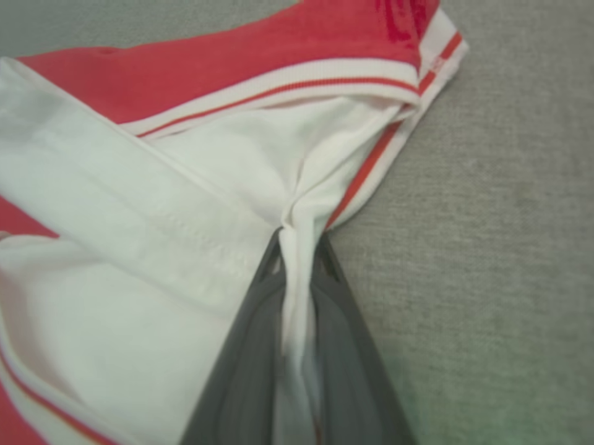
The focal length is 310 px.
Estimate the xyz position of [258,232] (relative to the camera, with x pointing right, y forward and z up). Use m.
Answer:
(-0.012, 0.095, -0.003)

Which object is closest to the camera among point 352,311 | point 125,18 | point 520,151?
point 352,311

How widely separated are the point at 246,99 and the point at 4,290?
9.9 centimetres

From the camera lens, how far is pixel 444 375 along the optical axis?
75mm

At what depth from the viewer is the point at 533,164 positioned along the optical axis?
0.292 feet

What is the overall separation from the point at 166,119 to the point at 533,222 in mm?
125

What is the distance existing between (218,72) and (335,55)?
0.04 m

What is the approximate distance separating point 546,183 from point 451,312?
0.05m

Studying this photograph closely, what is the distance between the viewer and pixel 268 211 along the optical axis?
0.10 meters

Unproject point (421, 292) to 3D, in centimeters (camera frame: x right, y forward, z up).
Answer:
(3.4, 8.2, -1.9)

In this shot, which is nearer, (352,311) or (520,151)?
(352,311)

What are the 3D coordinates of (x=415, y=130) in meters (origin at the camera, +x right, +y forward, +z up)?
(0.040, 0.102, 0.032)

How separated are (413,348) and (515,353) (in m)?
0.03

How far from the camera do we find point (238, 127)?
100 millimetres

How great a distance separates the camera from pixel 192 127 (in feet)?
0.35

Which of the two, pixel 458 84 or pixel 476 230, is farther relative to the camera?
pixel 458 84

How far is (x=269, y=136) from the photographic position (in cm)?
9.7

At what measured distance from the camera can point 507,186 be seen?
0.289 ft

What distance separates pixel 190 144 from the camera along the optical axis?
0.10 meters

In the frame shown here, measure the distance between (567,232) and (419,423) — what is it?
6.5 centimetres

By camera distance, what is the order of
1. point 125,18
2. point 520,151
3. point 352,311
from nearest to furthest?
point 352,311, point 520,151, point 125,18

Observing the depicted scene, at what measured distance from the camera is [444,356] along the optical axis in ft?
0.25
